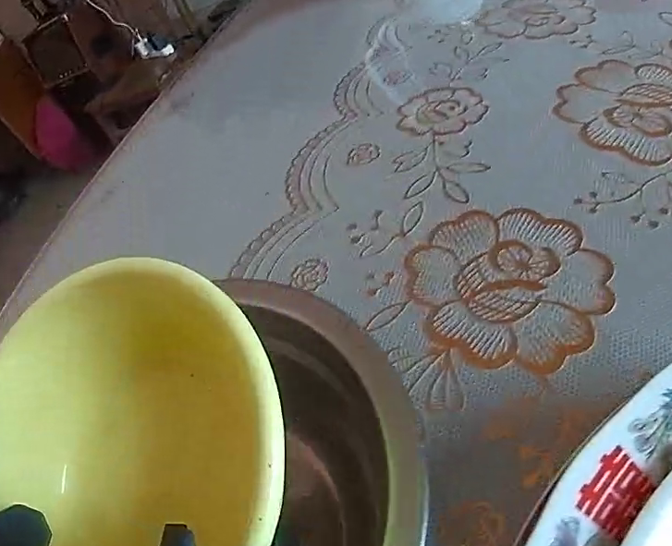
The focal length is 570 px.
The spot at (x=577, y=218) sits 9.5 in from the camera.
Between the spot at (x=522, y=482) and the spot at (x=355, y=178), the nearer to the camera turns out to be the spot at (x=522, y=482).
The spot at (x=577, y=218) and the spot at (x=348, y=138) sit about 6.0 in from each other.
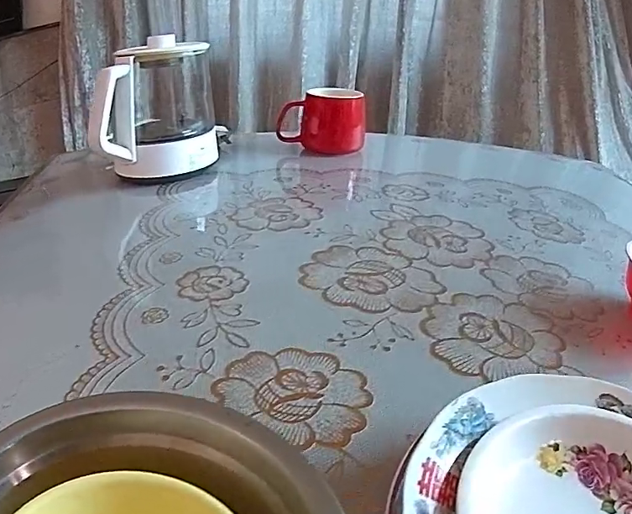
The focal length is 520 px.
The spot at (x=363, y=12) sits 66.5 in from the camera.
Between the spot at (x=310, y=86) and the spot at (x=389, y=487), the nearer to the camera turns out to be the spot at (x=389, y=487).
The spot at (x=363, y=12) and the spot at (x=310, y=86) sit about 13.2 in from each other.
